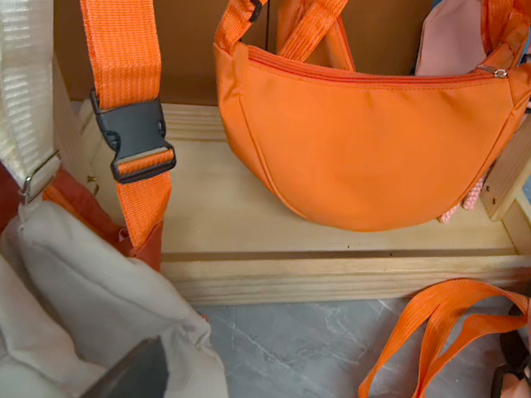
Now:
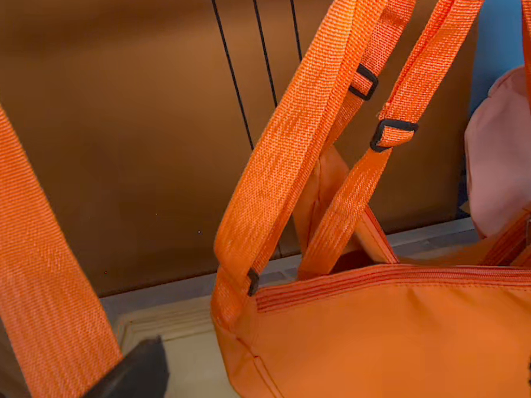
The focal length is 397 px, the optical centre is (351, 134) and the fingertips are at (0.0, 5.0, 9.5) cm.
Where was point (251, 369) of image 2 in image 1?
[236, 103]
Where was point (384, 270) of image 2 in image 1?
[346, 74]
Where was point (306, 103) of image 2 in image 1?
out of view
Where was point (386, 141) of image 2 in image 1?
out of view
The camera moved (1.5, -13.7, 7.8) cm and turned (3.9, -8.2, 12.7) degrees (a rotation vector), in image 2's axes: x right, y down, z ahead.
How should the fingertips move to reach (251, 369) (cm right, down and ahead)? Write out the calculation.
Same point in image 1: (236, 103)
Lens distortion: small, but non-square pixels can throw off triangulation
Depth by eye ≈ 27.6 cm
Right of the camera ≈ -6.9 cm
Down from the camera ≈ 15.3 cm
From the fingertips = (right, down, depth) - fingertips = (-6.9, 15.3, 27.6) - (0.0, 5.0, 9.5) = (-6.9, 10.3, 18.1) cm
Is that point where the fingertips would close? no
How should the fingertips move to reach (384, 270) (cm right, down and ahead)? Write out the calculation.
Same point in image 1: (346, 74)
Lens distortion: small, but non-square pixels can throw off triangulation
Depth by eye ≈ 31.5 cm
Right of the camera ≈ 2.6 cm
Down from the camera ≈ 10.1 cm
From the fingertips = (right, down, depth) - fingertips = (2.6, 10.1, 31.5) - (0.0, 5.0, 9.5) = (2.6, 5.1, 22.0) cm
Is that point where the fingertips would close? no
